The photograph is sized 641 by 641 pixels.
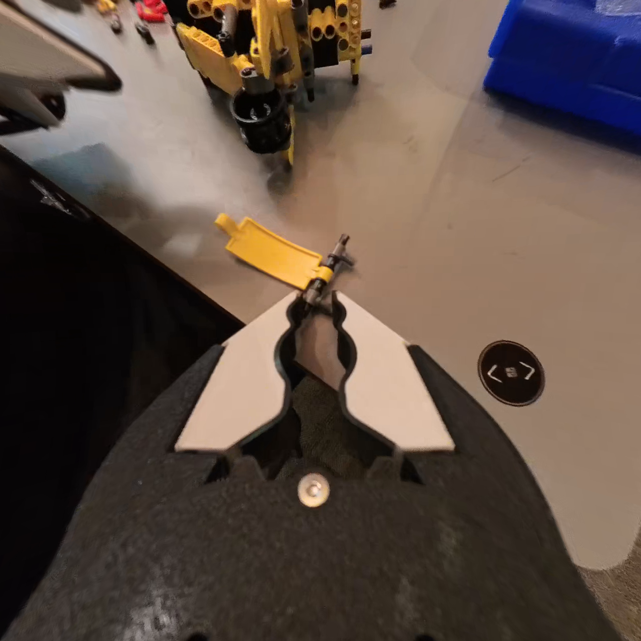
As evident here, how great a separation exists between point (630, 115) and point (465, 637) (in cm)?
29.9

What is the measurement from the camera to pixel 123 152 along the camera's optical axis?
0.191 meters

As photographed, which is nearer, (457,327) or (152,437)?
(152,437)

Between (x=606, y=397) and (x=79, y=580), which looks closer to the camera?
(x=79, y=580)

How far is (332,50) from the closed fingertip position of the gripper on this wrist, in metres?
0.163

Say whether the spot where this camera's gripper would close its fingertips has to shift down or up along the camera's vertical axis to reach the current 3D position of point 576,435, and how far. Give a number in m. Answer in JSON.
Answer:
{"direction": "down", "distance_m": 0.072}

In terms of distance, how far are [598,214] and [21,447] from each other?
1.300 feet

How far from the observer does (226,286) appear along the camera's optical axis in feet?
0.527

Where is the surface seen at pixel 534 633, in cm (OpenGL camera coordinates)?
(3.0, -4.3, -3.7)

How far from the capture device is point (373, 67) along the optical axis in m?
0.218

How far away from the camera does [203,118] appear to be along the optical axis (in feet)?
0.661

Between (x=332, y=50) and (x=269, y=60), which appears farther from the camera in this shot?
(x=332, y=50)

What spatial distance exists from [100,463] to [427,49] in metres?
0.422

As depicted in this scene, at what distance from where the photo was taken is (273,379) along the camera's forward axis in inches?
3.22

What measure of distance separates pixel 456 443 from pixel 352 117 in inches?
8.98

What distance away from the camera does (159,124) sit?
0.200 metres

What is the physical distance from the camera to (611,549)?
0.120m

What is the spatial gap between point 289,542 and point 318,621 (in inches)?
0.40

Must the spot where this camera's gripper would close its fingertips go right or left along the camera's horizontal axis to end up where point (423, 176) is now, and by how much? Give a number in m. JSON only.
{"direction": "right", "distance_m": 0.071}

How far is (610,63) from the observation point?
15.8 centimetres

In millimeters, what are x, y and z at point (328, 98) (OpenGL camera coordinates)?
(6, 171, -208)

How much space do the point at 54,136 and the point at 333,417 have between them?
0.294m

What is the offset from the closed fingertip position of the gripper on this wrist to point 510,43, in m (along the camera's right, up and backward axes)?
(0.120, 0.160, -0.016)

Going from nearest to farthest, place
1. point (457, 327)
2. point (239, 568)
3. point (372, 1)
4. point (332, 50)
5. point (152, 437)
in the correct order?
point (239, 568) < point (152, 437) < point (457, 327) < point (332, 50) < point (372, 1)

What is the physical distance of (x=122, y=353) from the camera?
0.743 feet

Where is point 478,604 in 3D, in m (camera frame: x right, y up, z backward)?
(0.023, -0.042, -0.039)

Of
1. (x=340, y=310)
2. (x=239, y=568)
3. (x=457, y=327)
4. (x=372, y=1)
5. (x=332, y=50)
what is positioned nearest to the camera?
(x=239, y=568)
